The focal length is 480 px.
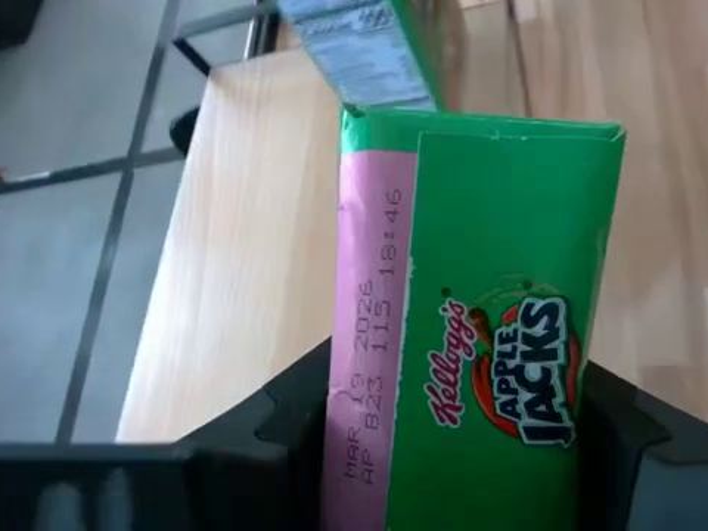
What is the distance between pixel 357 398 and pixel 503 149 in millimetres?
40

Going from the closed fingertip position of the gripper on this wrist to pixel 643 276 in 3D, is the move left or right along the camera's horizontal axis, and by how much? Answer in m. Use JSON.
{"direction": "right", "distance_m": 0.177}

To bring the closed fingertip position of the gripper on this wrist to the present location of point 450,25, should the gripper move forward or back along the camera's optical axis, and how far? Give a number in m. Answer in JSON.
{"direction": "forward", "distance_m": 0.111}

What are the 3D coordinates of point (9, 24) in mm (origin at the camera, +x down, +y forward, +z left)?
(-1217, 2567, 1728)

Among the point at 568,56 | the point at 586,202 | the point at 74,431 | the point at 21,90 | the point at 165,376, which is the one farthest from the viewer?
the point at 21,90

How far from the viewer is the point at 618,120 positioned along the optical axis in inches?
13.80

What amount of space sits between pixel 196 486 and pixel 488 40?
259mm

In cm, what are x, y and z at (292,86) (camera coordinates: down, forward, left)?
(-10.8, 29.2, 3.6)

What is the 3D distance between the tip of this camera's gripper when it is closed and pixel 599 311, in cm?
25.2

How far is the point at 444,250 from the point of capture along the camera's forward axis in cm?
6.5

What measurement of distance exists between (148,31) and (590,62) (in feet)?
7.743

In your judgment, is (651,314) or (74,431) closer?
(651,314)

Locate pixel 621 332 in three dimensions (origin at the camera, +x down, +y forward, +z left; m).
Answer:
(0.045, 0.301, -0.178)

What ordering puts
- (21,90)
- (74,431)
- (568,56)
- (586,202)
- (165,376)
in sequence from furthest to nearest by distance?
(21,90)
(74,431)
(568,56)
(165,376)
(586,202)

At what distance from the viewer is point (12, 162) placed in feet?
7.624

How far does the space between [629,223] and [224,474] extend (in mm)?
353

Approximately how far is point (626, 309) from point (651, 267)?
0.111 ft

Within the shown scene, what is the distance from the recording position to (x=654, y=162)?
1.080 feet

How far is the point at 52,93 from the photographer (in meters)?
2.399

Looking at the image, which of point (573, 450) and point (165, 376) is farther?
point (165, 376)

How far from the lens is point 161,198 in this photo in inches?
72.13

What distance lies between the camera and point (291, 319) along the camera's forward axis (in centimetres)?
23.7

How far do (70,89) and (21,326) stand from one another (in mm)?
1148

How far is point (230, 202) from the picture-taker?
28.1 cm

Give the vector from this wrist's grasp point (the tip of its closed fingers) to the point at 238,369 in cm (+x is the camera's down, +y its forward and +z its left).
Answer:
(3.1, 13.2, 7.6)

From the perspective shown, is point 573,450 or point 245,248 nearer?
point 573,450

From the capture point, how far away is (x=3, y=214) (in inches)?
87.28
